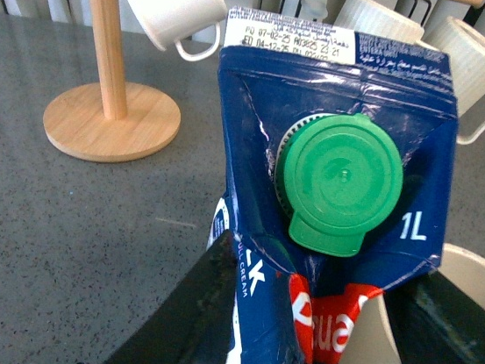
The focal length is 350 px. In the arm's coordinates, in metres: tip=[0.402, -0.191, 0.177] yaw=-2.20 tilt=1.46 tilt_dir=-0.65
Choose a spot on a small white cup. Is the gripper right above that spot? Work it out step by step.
Small white cup: pixel (361, 14)
Spot straight below the gripper: (300, 234)
Offset right in the image ≈ 0.069 m
Offset up in the image ≈ 0.245 m
Image right, in the arm's axes = (cos(yaw), sin(yaw)) = (cos(-2.20), sin(-2.20)) = (-0.589, -0.808)
Image up, in the arm's axes = (-sin(yaw), cos(yaw)) = (0.808, -0.589)
Move = offset right × image right + offset up × image up = 0.069 × (-0.589, -0.808) + 0.245 × (0.808, -0.589) = (0.157, -0.200) m
Goal = tip + move = (0.402, -0.191) + (0.157, -0.200) = (0.559, -0.391) m
Distance to move = √(0.157² + (-0.200)²) = 0.254 m
Lined up (within 0.02 m)? 0.254 ≥ 0.02, so no
